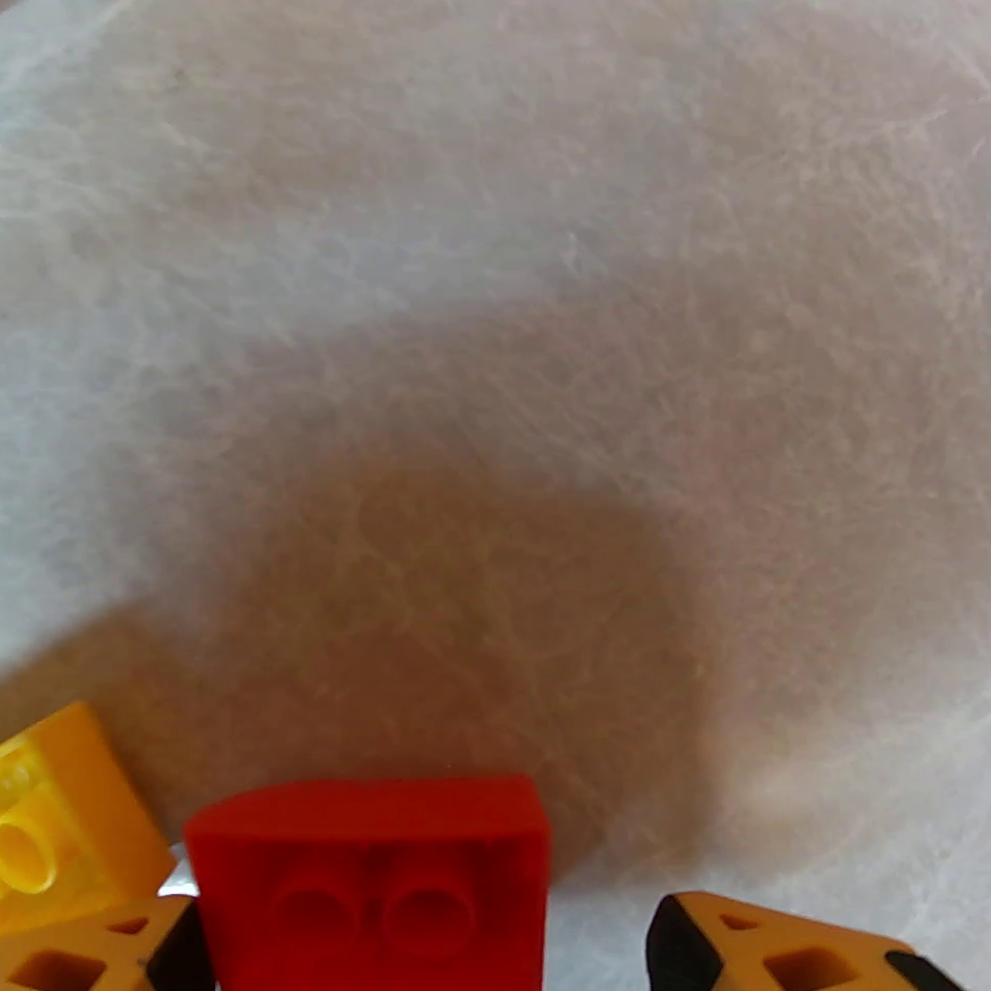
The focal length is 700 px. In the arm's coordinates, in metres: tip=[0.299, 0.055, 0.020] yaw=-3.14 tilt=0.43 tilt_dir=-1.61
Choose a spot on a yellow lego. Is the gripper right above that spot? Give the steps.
Yellow lego: at (39, 833)
Going straight down, the gripper lands at: (431, 913)
Offset right in the picture: about -0.057 m
Offset up in the picture: about 0.010 m
Picture right, in the arm's axes = (cos(yaw), sin(yaw)) = (cos(-3.14), sin(-3.14)) = (-1.000, -0.002)
Picture up, in the arm's axes = (-sin(yaw), cos(yaw)) = (0.002, -1.000)
Move = offset right * picture right + offset up * picture up = -0.057 * (-1.000, -0.002) + 0.010 * (0.002, -1.000) = (0.057, -0.010) m
Goal = tip + move = (0.299, 0.055) + (0.057, -0.010) = (0.356, 0.045) m
Distance to move = sqrt(0.057^2 + (-0.010)^2) = 0.058 m
Lined up (within 0.02 m)? 0.058 >= 0.02, so no
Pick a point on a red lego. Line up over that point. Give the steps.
Red lego: at (342, 892)
Going straight down, the gripper lands at: (431, 913)
Offset right in the picture: about -0.012 m
Offset up in the picture: about 0.007 m
Picture right, in the arm's axes = (cos(yaw), sin(yaw)) = (cos(-3.14), sin(-3.14)) = (-1.000, -0.002)
Picture up, in the arm's axes = (-sin(yaw), cos(yaw)) = (0.002, -1.000)
Move = offset right * picture right + offset up * picture up = -0.012 * (-1.000, -0.002) + 0.007 * (0.002, -1.000) = (0.012, -0.007) m
Goal = tip + move = (0.299, 0.055) + (0.012, -0.007) = (0.311, 0.048) m
Distance to move = sqrt(0.012^2 + (-0.007)^2) = 0.014 m
Already lined up (within 0.02 m)? 0.014 < 0.02, so yes
